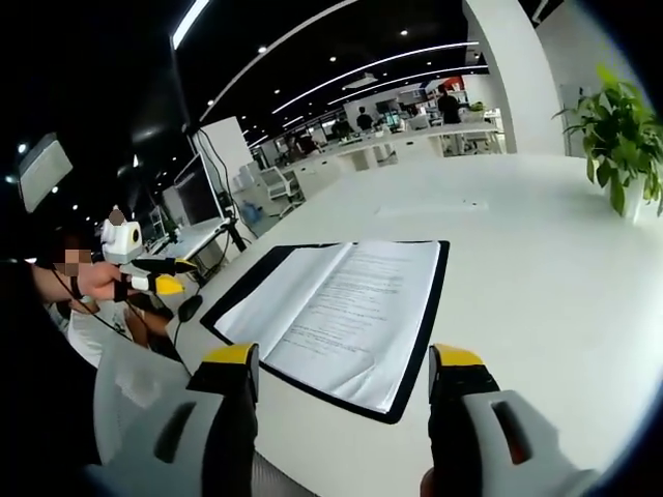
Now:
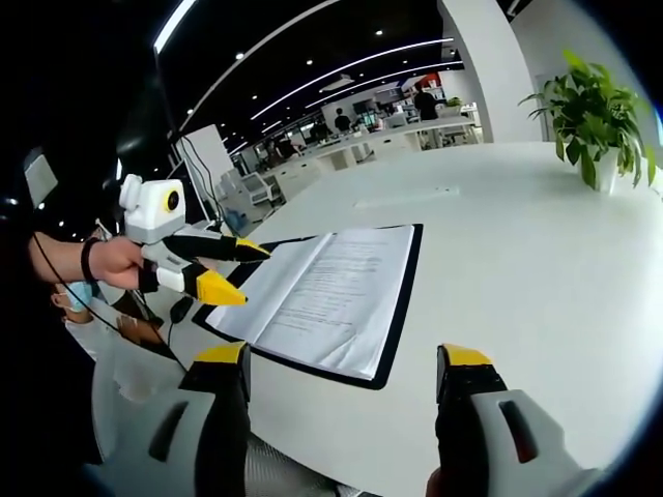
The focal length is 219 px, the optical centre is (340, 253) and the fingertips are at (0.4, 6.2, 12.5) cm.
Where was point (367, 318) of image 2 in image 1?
[387, 347]
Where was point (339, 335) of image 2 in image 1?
[355, 363]
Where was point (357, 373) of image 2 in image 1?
[373, 406]
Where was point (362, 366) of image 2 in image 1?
[378, 399]
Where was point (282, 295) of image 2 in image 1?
[295, 310]
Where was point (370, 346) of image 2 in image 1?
[388, 379]
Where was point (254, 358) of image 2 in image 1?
[263, 373]
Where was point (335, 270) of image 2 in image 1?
[354, 287]
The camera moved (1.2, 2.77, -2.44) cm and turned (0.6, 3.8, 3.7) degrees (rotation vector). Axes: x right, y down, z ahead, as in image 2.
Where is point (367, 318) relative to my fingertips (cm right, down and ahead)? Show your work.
Match in image 1: (387, 347)
Lens distortion: too large to triangulate
Estimated depth ~ 25.7 cm
Right of the camera ~ 3.3 cm
Down from the camera ~ 7.9 cm
Offset = (right, down, depth) - fingertips = (3.3, 7.9, 25.7) - (0.4, 6.2, 12.5) = (2.9, 1.7, 13.2) cm
Between the fingers? no
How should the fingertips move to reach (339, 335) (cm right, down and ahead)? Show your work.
Match in image 1: (355, 363)
Lens distortion: too large to triangulate
Estimated depth ~ 25.0 cm
Right of the camera ~ -0.2 cm
Down from the camera ~ 9.9 cm
Offset = (right, down, depth) - fingertips = (-0.2, 9.9, 25.0) - (0.4, 6.2, 12.5) = (-0.6, 3.7, 12.5) cm
Between the fingers? no
